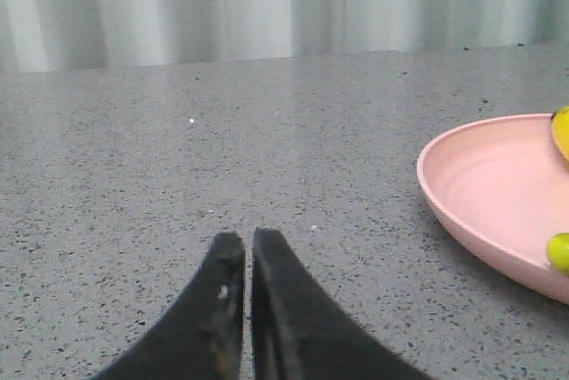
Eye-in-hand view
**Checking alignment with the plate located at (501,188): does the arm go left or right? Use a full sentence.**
The side of the gripper that the plate located at (501,188) is on is the right.

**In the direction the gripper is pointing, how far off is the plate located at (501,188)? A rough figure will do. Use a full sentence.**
Counting only the direction the gripper points, the plate located at (501,188) is ahead of the jaw tips by 21 centimetres.

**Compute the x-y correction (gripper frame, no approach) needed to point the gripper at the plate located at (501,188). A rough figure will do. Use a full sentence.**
The in-plane displacement from the gripper axis to the plate located at (501,188) amounts to 16 centimetres right and 8 centimetres down.

